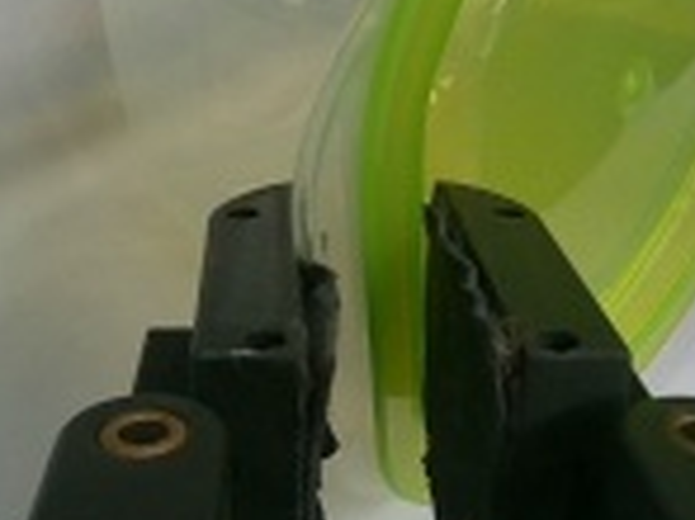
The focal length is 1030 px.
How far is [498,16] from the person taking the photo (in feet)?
0.412

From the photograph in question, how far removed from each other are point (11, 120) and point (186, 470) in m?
0.109

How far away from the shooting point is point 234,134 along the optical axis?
0.174m

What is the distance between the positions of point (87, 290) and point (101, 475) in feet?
0.300

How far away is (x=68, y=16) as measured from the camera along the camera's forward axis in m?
0.172

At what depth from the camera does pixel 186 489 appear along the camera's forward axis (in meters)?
0.064

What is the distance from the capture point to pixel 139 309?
0.508 feet

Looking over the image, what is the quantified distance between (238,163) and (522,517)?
4.21 inches

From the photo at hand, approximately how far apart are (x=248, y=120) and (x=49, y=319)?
51mm

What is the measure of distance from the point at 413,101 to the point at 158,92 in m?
0.082

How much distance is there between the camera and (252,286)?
0.087m

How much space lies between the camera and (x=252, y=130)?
17.6 centimetres

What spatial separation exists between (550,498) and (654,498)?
0.013 metres

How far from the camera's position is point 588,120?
0.462 ft

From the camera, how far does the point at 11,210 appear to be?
153 mm

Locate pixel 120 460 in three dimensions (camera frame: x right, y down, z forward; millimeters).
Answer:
(-15, 13, 66)

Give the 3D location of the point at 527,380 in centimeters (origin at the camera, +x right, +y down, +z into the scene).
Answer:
(1.3, 0.9, 7.5)

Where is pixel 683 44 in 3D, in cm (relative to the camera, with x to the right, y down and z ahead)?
(4.6, -3.0, 14.4)
